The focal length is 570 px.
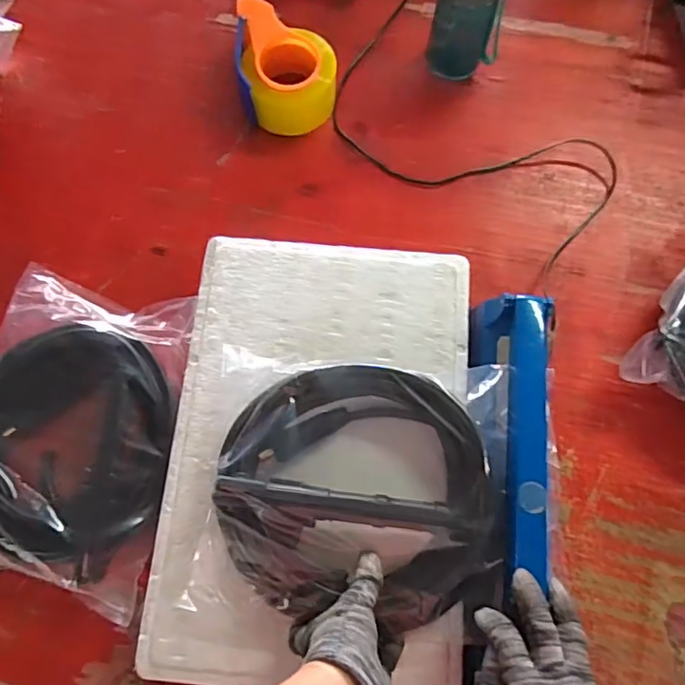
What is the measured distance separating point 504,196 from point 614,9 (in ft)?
1.07

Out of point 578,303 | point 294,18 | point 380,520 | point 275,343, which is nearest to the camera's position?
point 380,520

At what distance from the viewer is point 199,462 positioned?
21.03 inches

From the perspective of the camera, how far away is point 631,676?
548 mm

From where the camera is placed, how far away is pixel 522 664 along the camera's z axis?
0.41 metres

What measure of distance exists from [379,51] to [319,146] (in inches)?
6.21

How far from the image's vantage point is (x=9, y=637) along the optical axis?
0.54m

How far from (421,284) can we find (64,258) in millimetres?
428

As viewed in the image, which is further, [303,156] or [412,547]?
[303,156]

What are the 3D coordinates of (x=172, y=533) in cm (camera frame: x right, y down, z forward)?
(-15.5, 17.4, 51.5)

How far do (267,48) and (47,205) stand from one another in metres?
0.33

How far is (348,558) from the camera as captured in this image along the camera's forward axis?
478 millimetres

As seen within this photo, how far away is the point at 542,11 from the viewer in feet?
2.57

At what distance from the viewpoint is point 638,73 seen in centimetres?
74.8

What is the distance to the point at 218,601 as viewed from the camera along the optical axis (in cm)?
49.4

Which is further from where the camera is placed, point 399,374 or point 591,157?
point 591,157

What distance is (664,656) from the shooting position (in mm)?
552

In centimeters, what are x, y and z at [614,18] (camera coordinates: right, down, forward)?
(36.5, -43.5, 77.3)

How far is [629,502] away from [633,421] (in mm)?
84

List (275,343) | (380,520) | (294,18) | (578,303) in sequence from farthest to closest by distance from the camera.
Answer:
(294,18) > (578,303) > (275,343) > (380,520)

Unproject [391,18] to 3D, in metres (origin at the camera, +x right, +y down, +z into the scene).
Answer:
(0.066, -0.434, 0.762)

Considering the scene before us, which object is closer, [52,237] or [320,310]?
[320,310]

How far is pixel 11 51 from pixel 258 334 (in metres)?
0.51
